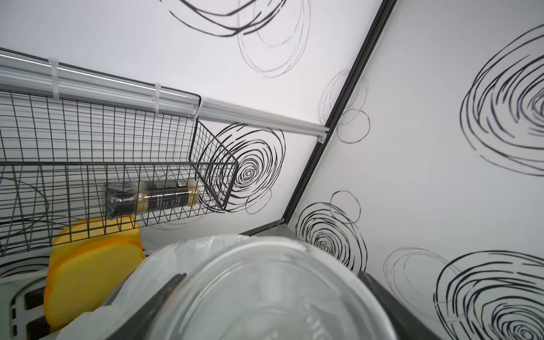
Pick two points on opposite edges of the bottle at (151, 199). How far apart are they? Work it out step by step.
True span: about 3.6 cm
Edge pixels: (150, 181), (153, 210)
Apparent span = sqrt((153 - 150)^2 + (210 - 181)^2) = 29 px
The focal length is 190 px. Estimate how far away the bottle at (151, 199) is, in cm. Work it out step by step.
Distance from the camera = focal length * true span / apparent span = 190 * 3.6 / 29 = 23.6 cm
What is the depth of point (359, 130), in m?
0.675
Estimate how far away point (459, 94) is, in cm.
49.5
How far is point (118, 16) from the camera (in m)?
0.256
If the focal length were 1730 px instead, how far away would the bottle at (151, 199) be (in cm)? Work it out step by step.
Distance from the camera = focal length * true span / apparent span = 1730 * 3.6 / 29 = 214.8 cm
